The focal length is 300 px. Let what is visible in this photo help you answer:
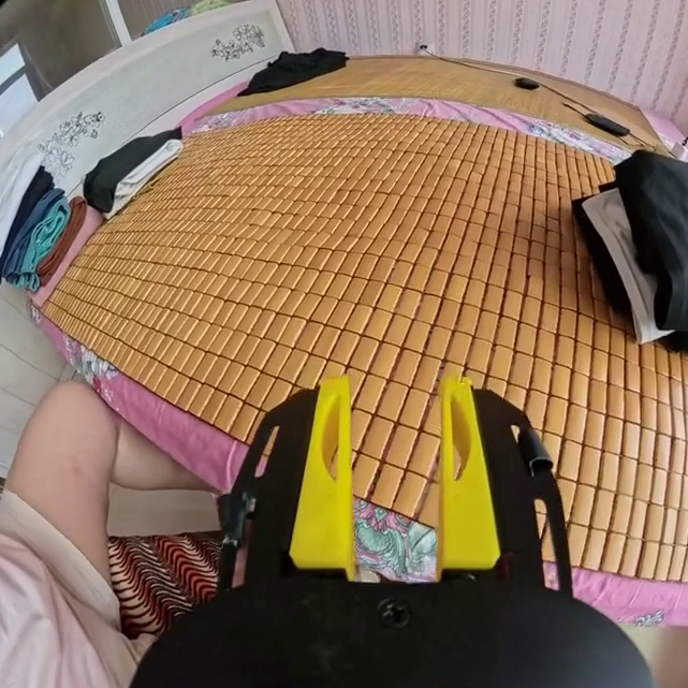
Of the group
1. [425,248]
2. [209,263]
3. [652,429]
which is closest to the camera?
[652,429]

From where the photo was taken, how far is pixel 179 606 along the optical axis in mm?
286

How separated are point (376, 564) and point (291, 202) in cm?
53.6

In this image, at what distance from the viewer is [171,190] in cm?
66.7

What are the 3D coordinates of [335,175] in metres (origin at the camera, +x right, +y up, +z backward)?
(-0.025, 0.311, -0.520)

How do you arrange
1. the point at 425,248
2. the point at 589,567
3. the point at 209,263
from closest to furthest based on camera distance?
the point at 589,567 → the point at 425,248 → the point at 209,263

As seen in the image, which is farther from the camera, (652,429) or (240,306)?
(240,306)

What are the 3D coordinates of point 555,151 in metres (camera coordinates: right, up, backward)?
(0.432, 0.438, -0.478)

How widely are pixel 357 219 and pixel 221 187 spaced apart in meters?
0.360

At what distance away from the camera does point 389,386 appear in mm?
289

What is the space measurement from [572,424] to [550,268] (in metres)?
0.206

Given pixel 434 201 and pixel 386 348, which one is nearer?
pixel 386 348

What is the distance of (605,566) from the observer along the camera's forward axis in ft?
0.496

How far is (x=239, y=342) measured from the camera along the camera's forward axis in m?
0.358

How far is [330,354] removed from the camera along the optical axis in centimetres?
32.3

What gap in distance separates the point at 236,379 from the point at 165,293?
23.3cm

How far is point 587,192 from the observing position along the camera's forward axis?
1.283 ft

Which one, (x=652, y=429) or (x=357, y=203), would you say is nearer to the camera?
(x=652, y=429)

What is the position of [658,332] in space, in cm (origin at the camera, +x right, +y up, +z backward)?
(34.9, 2.6, -21.8)

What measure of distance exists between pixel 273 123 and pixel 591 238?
0.865 m

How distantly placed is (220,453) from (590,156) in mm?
890

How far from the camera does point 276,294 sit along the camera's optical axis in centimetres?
38.5

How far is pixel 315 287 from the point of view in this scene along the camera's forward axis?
375mm
